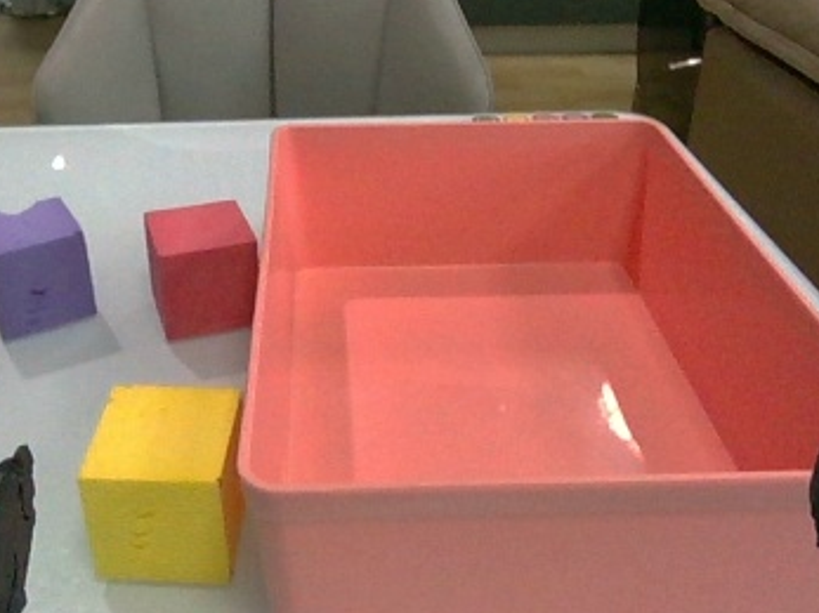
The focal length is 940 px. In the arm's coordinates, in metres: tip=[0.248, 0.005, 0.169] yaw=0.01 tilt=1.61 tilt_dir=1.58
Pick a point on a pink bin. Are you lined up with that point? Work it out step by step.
Pink bin: at (569, 576)
Spot straight below the gripper: below the picture
Gap right in the picture ≈ 0.082 m
Gap up in the picture ≈ 0.172 m
Picture right, in the arm's axes = (cos(yaw), sin(yaw)) = (cos(0.01), sin(0.01)) = (1.000, 0.010)
Picture up, in the arm's axes = (-sin(yaw), cos(yaw)) = (-0.010, 1.000)
Move = gap right × picture right + gap up × picture up = 0.082 × (1.000, 0.010) + 0.172 × (-0.010, 1.000) = (0.080, 0.173) m
Goal = tip + move = (0.248, 0.005) + (0.080, 0.173) = (0.328, 0.178) m
Distance to move = √(0.080² + 0.173²) = 0.191 m
Lined up (within 0.02 m)? 0.191 ≥ 0.02, so no
